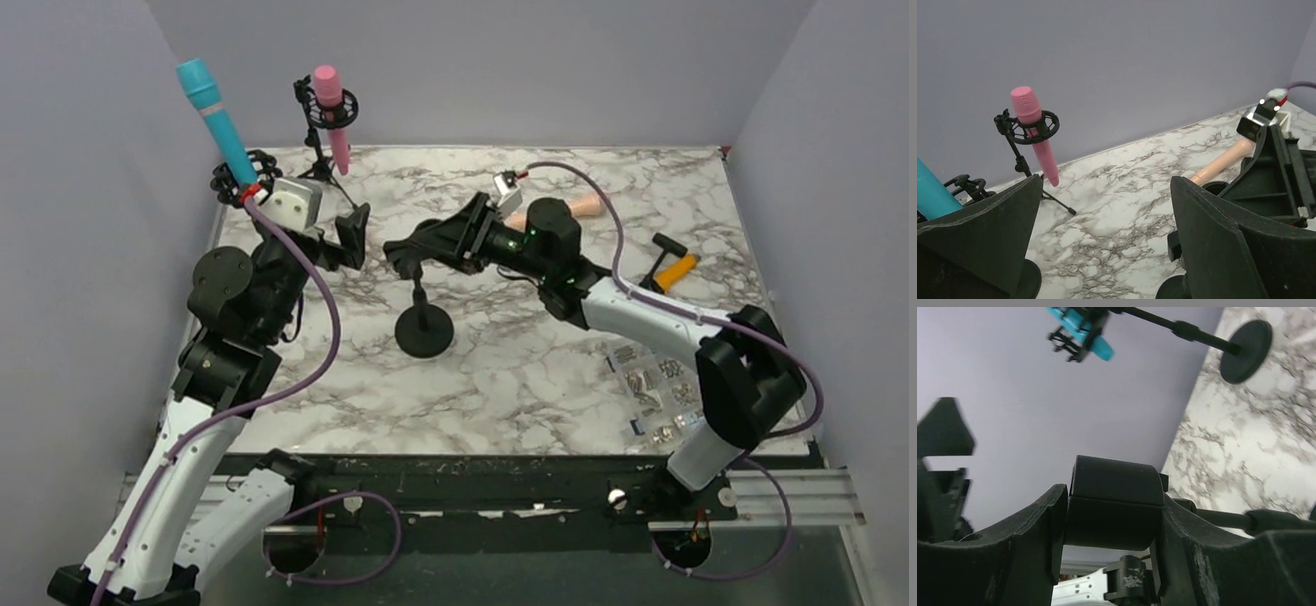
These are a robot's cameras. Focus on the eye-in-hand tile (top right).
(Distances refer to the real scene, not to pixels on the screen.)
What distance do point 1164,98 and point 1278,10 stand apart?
39.8cm

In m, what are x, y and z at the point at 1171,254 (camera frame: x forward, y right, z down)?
(0.248, 0.055, 0.105)

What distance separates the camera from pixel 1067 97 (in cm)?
64.1

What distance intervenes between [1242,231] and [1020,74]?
1.970 ft

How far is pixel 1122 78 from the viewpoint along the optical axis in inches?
25.94

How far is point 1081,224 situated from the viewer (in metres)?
0.591

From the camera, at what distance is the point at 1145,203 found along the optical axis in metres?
0.613

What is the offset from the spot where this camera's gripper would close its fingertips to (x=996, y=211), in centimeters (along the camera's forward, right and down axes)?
(-5.4, -4.2, 0.5)

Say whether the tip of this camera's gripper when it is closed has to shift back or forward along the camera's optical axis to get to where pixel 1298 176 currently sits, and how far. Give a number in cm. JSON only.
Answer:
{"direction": "forward", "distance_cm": 7.5}

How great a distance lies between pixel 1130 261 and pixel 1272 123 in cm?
37.8

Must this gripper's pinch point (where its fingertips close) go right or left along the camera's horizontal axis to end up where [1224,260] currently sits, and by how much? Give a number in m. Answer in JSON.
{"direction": "right", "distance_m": 0.041}

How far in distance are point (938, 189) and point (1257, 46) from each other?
862mm

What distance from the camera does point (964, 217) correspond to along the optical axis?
8.6 cm

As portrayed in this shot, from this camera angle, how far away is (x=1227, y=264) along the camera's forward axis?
0.077m

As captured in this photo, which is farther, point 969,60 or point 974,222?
point 969,60

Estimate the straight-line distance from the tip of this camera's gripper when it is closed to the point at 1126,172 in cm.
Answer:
55.3

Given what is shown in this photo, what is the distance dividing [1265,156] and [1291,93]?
0.836 meters

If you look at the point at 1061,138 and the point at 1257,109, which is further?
the point at 1061,138

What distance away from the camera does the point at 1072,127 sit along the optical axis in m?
0.702

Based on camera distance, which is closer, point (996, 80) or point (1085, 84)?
point (996, 80)

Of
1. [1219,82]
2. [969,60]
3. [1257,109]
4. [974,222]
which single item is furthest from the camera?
[1219,82]

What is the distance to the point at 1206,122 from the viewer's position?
82.8 cm

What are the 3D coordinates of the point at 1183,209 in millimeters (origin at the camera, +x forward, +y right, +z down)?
(125, 34, 30)

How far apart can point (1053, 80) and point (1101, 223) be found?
14.53 inches

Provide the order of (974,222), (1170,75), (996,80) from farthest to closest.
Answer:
(1170,75) → (996,80) → (974,222)

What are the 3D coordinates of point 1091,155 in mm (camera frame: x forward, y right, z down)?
(774, -85, 9)

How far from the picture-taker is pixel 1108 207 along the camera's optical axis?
616 millimetres
